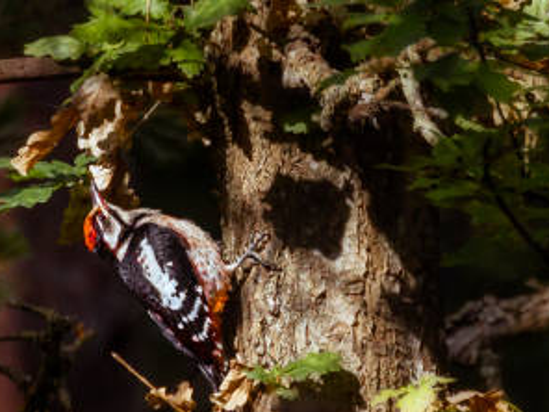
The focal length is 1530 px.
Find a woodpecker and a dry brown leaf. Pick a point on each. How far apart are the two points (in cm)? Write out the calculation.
Woodpecker: at (169, 275), depth ≈ 144.3 cm
Dry brown leaf: at (45, 140), depth ≈ 134.6 cm
Gap across the image ≈ 15.3 cm
Depth gap = 144.3 - 134.6 = 9.7 cm
Straight-line distance = √(gap across the image² + depth gap²) = √(15.3² + 9.7²) = 18.1 cm
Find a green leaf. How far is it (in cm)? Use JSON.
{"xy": [12, 205], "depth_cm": 129.3}
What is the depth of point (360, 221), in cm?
132.4
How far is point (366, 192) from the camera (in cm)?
132.4
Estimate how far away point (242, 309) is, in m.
1.355
